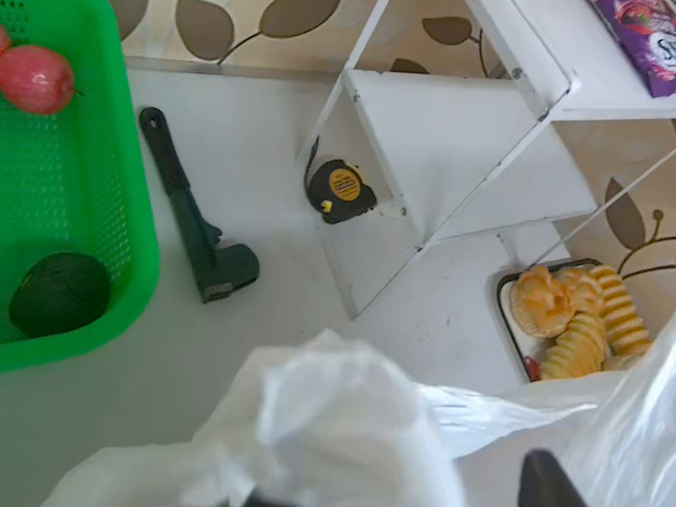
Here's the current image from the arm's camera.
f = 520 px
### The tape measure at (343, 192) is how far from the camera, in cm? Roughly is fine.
Its depth is about 62 centimeters.

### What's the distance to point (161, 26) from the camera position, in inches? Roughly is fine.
I'd say 25 inches.

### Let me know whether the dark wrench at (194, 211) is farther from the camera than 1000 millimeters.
No

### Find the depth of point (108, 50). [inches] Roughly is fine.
The depth is 20 inches.

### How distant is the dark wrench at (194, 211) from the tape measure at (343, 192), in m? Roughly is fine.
About 0.17 meters.

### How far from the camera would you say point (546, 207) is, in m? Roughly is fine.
Roughly 0.55 meters from the viewpoint.

